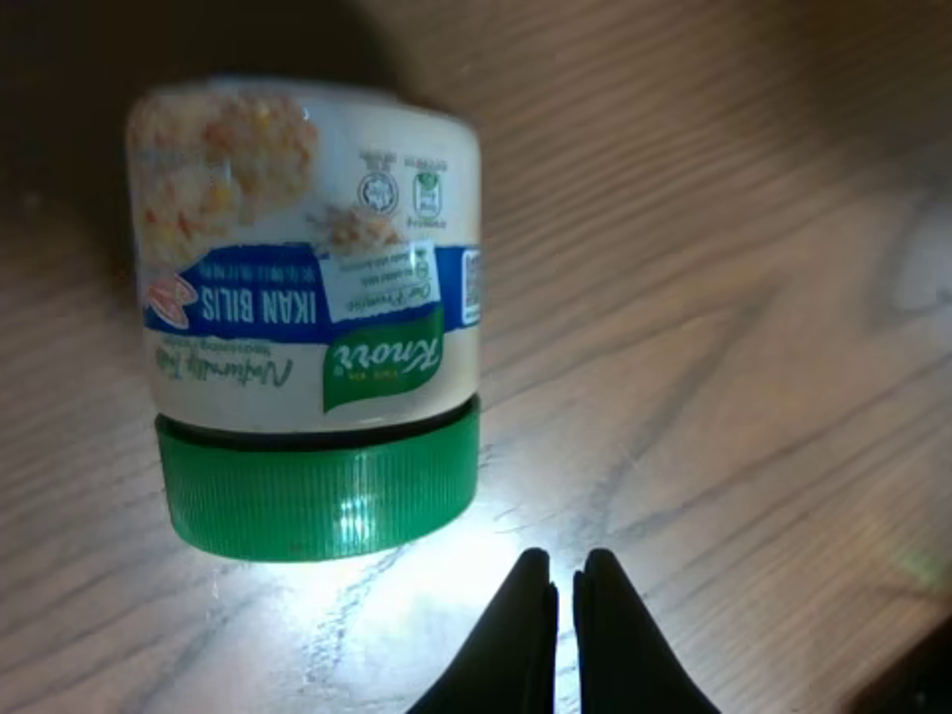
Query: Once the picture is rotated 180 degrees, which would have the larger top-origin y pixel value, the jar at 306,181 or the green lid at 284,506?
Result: the jar
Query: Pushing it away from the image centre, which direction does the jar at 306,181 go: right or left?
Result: left
